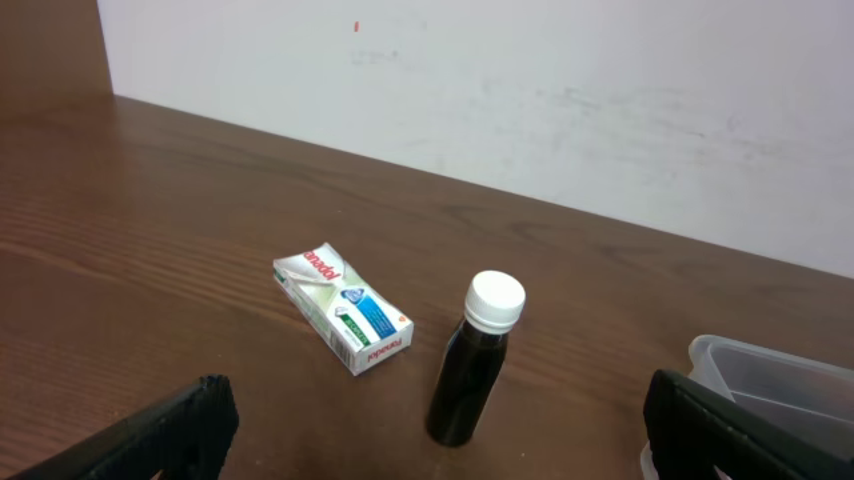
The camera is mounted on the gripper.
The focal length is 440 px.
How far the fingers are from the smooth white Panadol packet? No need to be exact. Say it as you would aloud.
two hundred six millimetres
